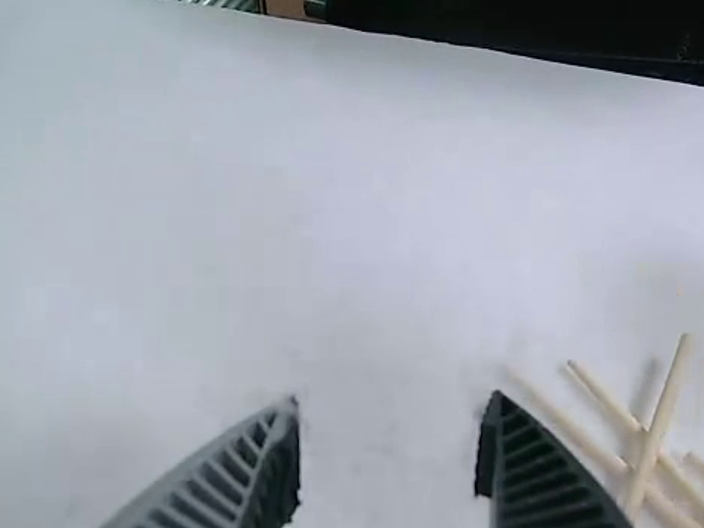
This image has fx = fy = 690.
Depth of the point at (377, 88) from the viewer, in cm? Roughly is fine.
Looks like 35 centimeters.

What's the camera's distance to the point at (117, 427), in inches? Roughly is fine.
I'd say 9 inches.

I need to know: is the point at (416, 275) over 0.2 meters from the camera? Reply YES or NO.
YES.

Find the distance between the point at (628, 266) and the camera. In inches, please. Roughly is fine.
I'd say 11 inches.

